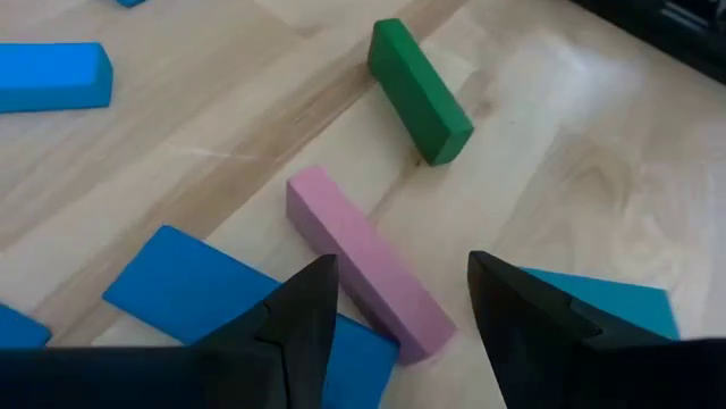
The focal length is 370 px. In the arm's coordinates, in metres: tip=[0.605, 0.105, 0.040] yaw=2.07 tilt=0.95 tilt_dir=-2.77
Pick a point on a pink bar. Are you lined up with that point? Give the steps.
Pink bar: pixel (357, 261)
Going straight down, the gripper lands at: (394, 278)
Offset right in the image ≈ -0.012 m
Offset up in the image ≈ 0.004 m
Image right, in the arm's axes = (cos(yaw), sin(yaw)) = (cos(2.07), sin(2.07)) = (-0.479, 0.878)
Image up, in the arm's axes = (-sin(yaw), cos(yaw)) = (-0.878, -0.479)
Move = offset right × image right + offset up × image up = -0.012 × (-0.479, 0.878) + 0.004 × (-0.878, -0.479) = (0.002, -0.012) m
New position = tip + move = (0.605, 0.105) + (0.002, -0.012) = (0.607, 0.093) m
Length of the move = √(0.002² + (-0.012)²) = 0.012 m
Lined up (within 0.02 m)? 0.012 < 0.02, so yes
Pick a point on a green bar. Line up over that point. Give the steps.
Green bar: pixel (420, 92)
Going straight down, the gripper lands at: (394, 278)
Offset right in the image ≈ 0.014 m
Offset up in the image ≈ 0.087 m
Image right, in the arm's axes = (cos(yaw), sin(yaw)) = (cos(2.07), sin(2.07)) = (-0.479, 0.878)
Image up, in the arm's axes = (-sin(yaw), cos(yaw)) = (-0.878, -0.479)
Move = offset right × image right + offset up × image up = 0.014 × (-0.479, 0.878) + 0.087 × (-0.878, -0.479) = (-0.083, -0.029) m
New position = tip + move = (0.605, 0.105) + (-0.083, -0.029) = (0.522, 0.076) m
Length of the move = √((-0.083)² + (-0.029)²) = 0.088 m
Lined up before the move (within 0.02 m)? 0.088 ≥ 0.02, so no
